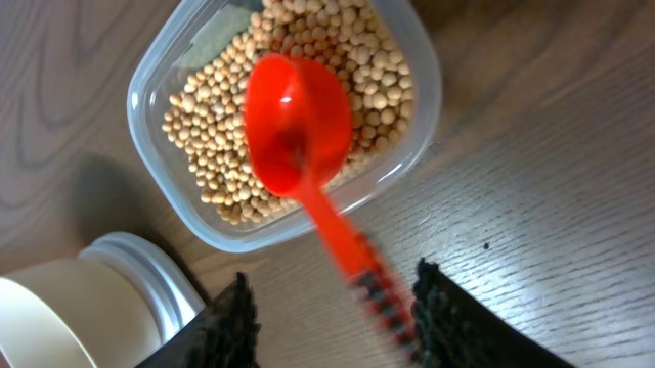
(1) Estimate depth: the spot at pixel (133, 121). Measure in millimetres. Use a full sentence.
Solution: The spot at pixel (133, 121) lies at roughly 184 millimetres from the camera.
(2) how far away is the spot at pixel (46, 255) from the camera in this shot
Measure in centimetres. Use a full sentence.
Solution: The depth of the spot at pixel (46, 255) is 44.4 centimetres.
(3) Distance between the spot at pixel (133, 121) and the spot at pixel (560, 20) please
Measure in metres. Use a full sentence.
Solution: Between the spot at pixel (133, 121) and the spot at pixel (560, 20), the distance is 0.223 metres.
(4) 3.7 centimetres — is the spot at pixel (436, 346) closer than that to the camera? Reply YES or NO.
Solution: NO.
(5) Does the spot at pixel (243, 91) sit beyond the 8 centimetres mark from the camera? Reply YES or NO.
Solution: YES.
